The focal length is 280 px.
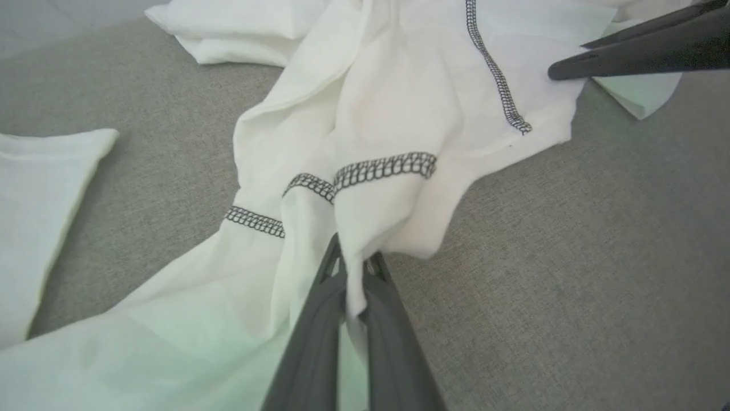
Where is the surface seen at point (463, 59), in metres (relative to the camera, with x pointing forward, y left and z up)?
(0.214, -0.079, 0.108)

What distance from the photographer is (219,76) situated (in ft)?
0.66

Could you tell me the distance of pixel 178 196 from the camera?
0.15m

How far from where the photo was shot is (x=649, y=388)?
137 millimetres

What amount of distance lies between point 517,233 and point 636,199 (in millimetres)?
100

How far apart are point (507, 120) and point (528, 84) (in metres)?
0.04

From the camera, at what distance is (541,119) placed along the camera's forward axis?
0.18m

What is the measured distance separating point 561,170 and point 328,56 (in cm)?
16.2

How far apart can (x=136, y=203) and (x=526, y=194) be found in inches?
8.77

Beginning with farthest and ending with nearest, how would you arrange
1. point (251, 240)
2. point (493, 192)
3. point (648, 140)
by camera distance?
1. point (648, 140)
2. point (493, 192)
3. point (251, 240)

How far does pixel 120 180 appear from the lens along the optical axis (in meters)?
0.16

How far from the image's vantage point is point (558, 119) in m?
0.18

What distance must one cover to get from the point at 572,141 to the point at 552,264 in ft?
0.31

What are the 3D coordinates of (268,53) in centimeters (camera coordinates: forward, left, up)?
(19.1, 6.4, 10.0)

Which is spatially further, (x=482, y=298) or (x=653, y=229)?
(x=653, y=229)

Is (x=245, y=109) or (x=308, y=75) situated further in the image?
(x=245, y=109)

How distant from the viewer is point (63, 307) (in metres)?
0.12

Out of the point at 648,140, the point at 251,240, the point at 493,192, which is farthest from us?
the point at 648,140

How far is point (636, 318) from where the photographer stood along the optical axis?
0.15 m

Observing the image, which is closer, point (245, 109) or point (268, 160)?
point (268, 160)

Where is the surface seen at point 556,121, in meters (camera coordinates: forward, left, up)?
(0.184, -0.130, 0.052)

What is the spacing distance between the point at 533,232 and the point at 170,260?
7.62 inches

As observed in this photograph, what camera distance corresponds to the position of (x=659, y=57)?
142mm
